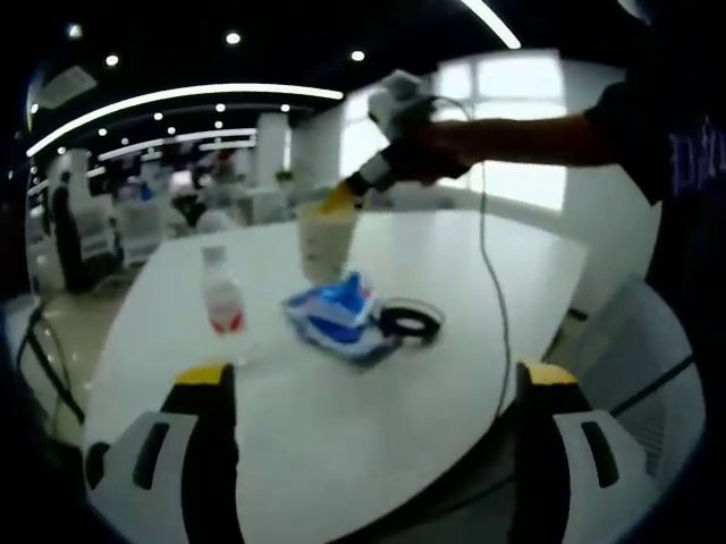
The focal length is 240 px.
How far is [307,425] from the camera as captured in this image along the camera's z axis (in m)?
0.219

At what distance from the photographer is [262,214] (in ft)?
9.430

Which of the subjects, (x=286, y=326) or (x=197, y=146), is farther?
(x=197, y=146)

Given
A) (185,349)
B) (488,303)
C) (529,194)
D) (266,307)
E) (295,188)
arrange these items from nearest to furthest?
(185,349), (266,307), (488,303), (529,194), (295,188)

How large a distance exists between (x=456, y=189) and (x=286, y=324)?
273.6cm

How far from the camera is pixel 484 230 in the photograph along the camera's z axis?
1.273 m

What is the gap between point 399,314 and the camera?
0.437 m

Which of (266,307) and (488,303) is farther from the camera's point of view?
(488,303)

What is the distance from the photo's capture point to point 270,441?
0.622ft

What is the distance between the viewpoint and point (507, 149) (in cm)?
22.2

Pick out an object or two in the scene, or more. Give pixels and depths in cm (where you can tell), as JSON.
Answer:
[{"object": "water bottle", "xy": [222, 292]}, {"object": "blue packet", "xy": [340, 317], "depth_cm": 37.9}, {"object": "counter", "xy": [340, 453], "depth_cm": 18.9}, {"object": "bright window", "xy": [520, 84]}, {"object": "table", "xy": [454, 329], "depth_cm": 41.2}, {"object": "black tape roll", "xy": [410, 322]}]

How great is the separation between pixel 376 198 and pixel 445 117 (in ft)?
4.690

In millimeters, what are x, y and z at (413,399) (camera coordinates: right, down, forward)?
(51, 167, 266)

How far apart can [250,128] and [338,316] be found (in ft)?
21.146

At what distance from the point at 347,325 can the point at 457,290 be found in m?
0.305

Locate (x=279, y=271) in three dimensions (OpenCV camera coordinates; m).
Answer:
(-0.247, 0.015, 0.607)

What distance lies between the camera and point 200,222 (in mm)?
1977

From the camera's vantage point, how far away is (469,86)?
2.079 meters
